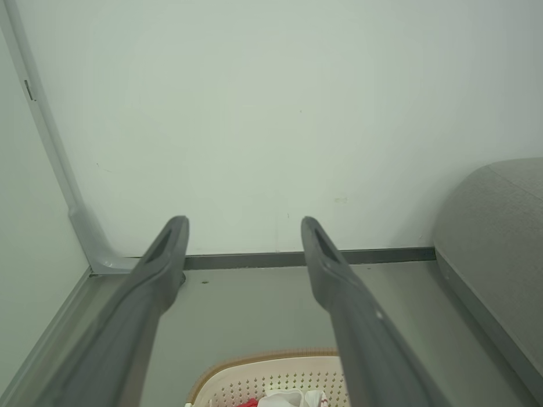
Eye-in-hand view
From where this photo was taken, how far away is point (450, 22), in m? Approximately 0.527 m.
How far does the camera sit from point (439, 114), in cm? The camera is 61.0 cm from point (439, 114).
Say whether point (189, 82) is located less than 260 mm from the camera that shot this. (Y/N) N.
